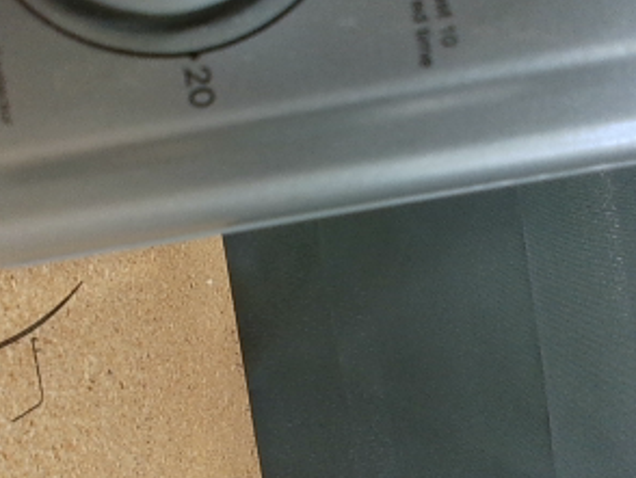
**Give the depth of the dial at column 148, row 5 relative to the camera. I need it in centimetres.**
6.9

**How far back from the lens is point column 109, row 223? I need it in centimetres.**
7.2

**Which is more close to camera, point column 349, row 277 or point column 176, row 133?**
point column 176, row 133

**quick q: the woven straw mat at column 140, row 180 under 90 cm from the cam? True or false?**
Woven straw mat not visible.

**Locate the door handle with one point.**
No door handle in this image.

